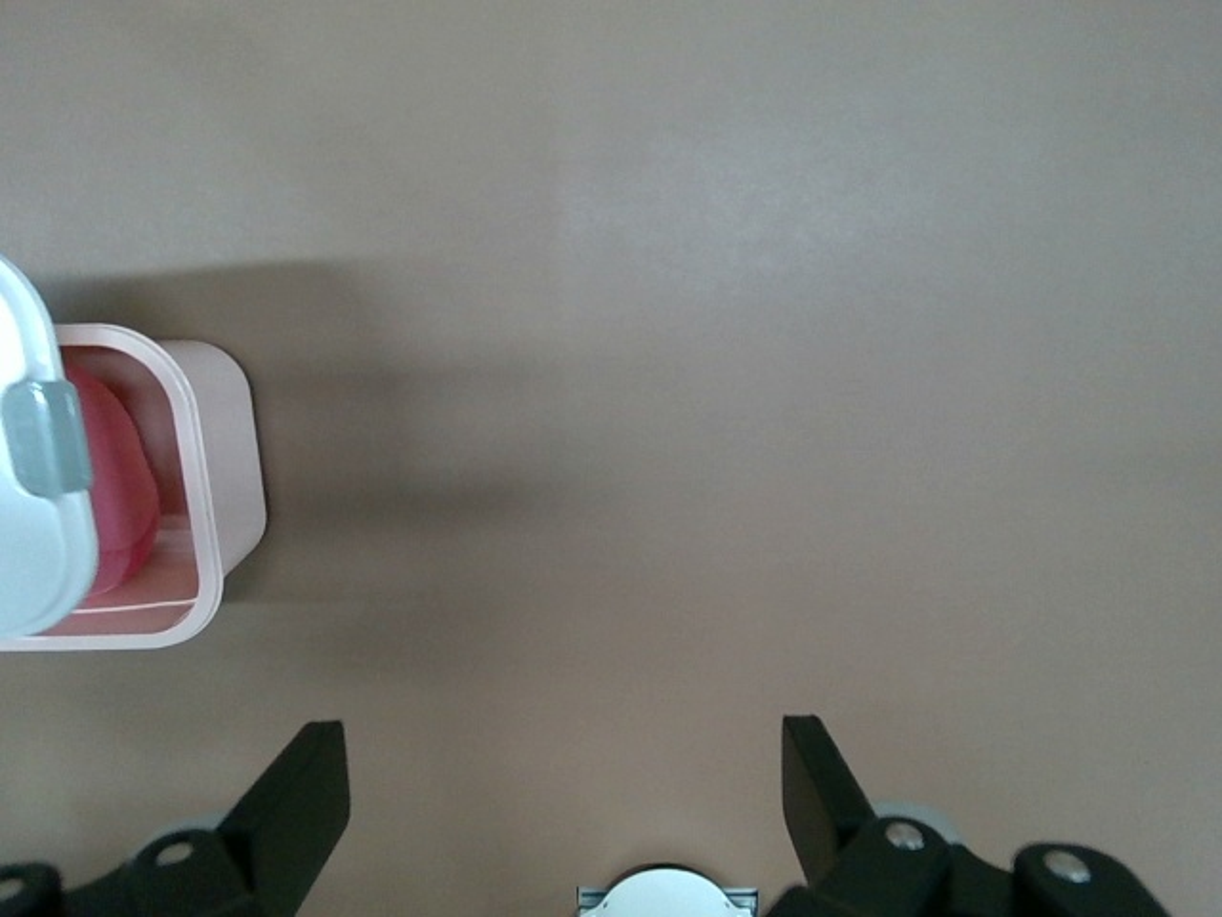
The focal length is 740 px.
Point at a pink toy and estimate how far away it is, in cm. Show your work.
Pixel: (109, 488)
Edge pixels: (109, 389), (126, 579)
Size in pixels = √((126 − 109)² + (579 − 389)²) = 191 px
True size ≈ 15.2 cm
Distance = focal length × true size ÷ size in pixels = 740 × 15.2 ÷ 191 = 58.9 cm
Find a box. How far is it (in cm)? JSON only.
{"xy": [226, 476], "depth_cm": 56.3}
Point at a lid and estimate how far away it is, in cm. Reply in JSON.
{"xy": [33, 516], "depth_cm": 41.9}
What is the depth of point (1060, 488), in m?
0.645
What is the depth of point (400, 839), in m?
0.754
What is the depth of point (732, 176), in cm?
58.6
